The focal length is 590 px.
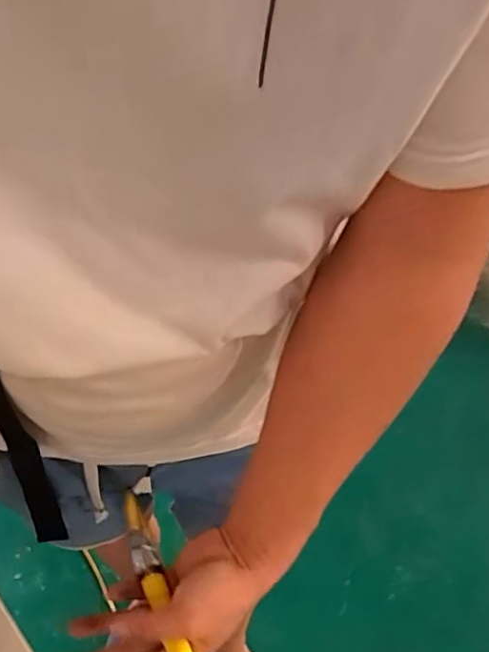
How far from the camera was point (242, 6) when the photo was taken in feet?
0.755

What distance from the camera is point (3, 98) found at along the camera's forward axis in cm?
24.8

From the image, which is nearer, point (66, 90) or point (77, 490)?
point (66, 90)

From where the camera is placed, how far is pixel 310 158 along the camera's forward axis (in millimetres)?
278

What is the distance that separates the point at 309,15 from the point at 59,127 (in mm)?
101

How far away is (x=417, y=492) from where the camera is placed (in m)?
1.543

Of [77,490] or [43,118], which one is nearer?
[43,118]

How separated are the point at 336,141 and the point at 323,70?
0.033 m

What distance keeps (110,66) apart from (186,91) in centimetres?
2.9

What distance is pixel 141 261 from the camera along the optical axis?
1.073 ft

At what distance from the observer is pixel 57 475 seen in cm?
52.0

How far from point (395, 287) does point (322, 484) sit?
0.137m

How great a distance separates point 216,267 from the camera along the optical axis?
341 millimetres

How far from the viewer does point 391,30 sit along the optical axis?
242 millimetres

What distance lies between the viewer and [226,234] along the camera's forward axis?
32.1cm

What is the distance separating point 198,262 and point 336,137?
98 millimetres

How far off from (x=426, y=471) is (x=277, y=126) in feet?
4.825

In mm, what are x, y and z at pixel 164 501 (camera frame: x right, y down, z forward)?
(-113, 248, 779)

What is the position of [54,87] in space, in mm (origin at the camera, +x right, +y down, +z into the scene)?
(-74, -85, 244)

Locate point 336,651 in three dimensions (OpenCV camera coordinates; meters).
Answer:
(0.199, 0.705, 1.173)
